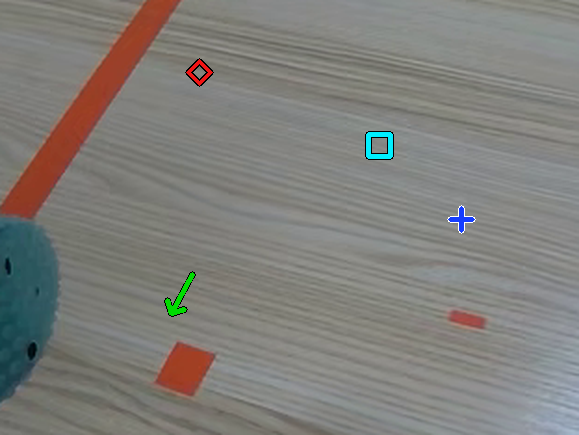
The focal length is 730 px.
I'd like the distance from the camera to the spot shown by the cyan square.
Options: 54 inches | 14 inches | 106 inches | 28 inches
14 inches
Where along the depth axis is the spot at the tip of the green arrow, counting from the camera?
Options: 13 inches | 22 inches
13 inches
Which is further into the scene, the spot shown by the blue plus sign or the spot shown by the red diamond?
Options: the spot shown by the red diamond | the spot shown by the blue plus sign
the spot shown by the red diamond
